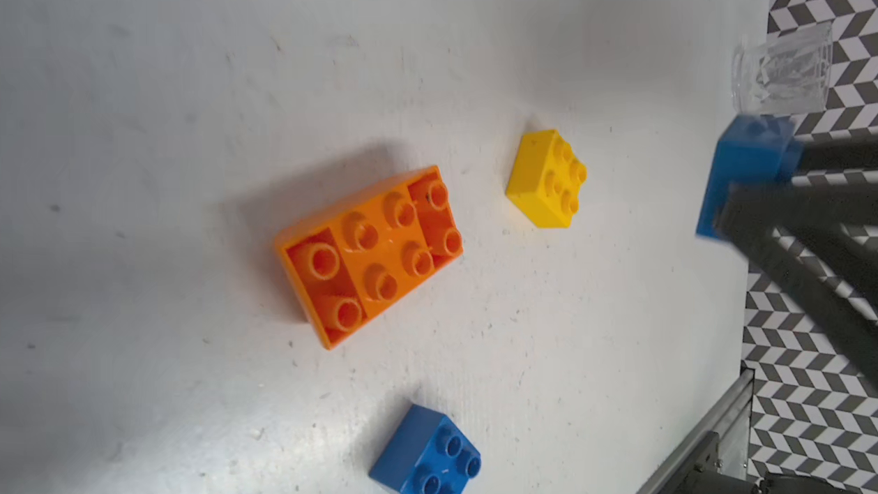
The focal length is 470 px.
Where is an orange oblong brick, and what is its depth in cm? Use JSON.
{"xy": [357, 255], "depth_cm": 14.6}
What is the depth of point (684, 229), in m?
0.417
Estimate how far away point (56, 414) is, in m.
0.110
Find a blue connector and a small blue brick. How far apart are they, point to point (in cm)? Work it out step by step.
Blue connector: pixel (757, 156), depth ≈ 15.3 cm
Small blue brick: pixel (427, 465), depth ≈ 18.2 cm
Offset in the image plane ≈ 15.1 cm
Depth offset = 18.2 − 15.3 = 2.9 cm
Total distance = √(offset in the image plane² + depth offset²) = √(15.1² + 2.9²) = 15.4 cm
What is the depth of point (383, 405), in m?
0.183
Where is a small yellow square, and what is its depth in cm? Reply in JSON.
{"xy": [547, 179], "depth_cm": 21.9}
